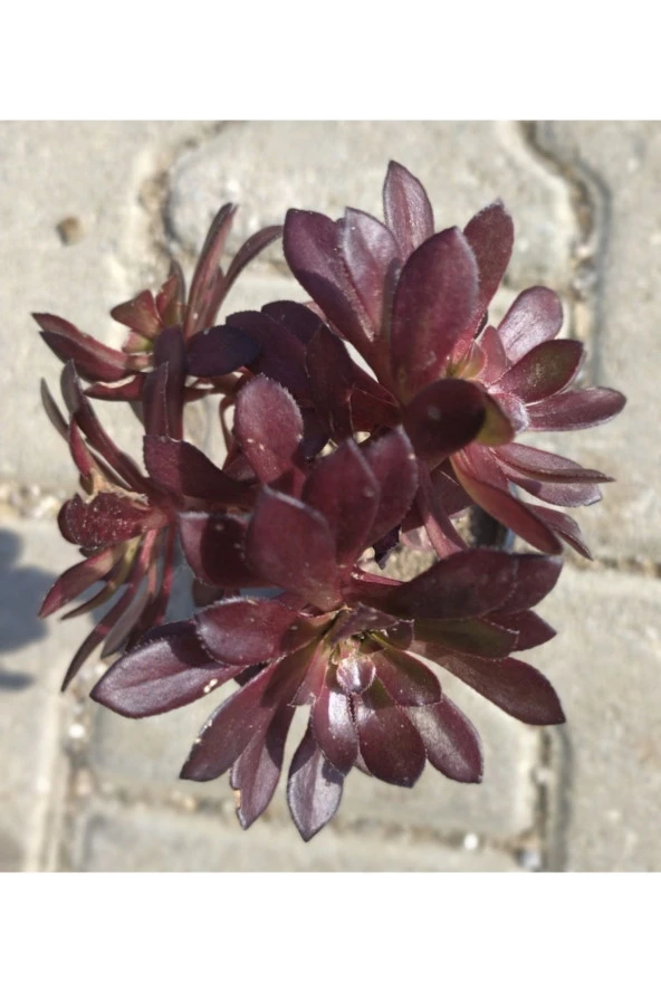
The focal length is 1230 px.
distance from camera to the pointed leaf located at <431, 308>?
It's roughly 34.2 centimeters from the lens.
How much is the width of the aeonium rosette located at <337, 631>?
I'd put it at 13.7 centimeters.
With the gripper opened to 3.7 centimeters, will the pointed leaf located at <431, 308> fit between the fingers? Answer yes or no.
yes
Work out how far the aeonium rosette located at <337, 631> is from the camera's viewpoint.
That's 35.1 centimeters.
